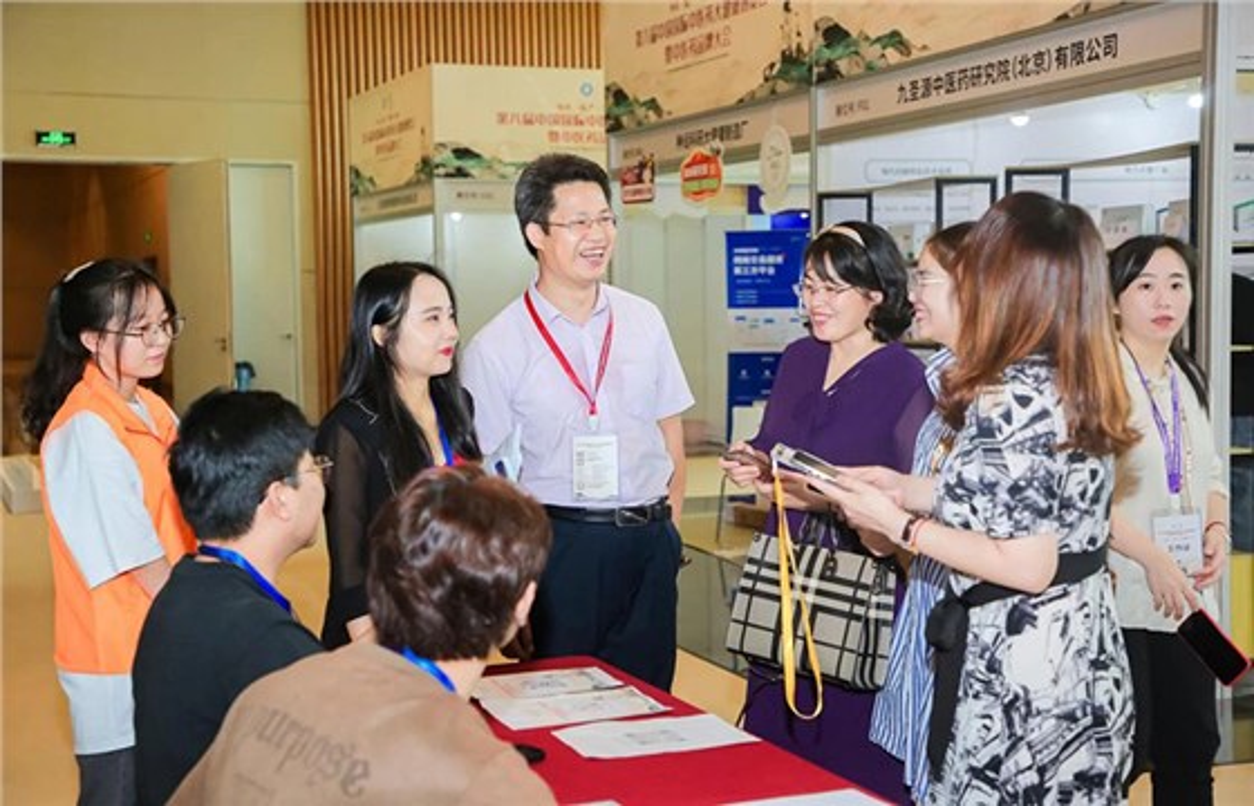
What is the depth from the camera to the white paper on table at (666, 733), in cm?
237.9
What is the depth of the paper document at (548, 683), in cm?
275.6
